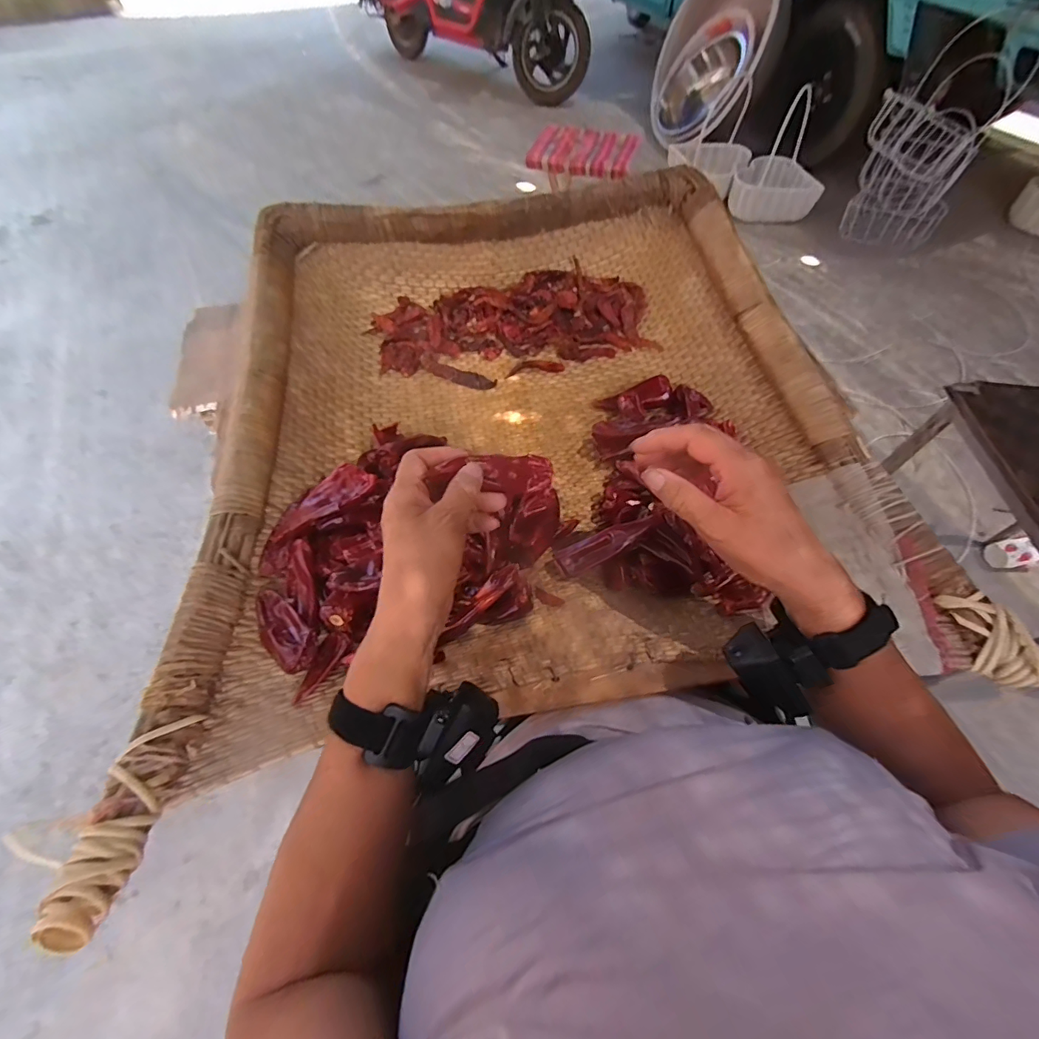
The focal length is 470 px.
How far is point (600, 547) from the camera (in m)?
0.419
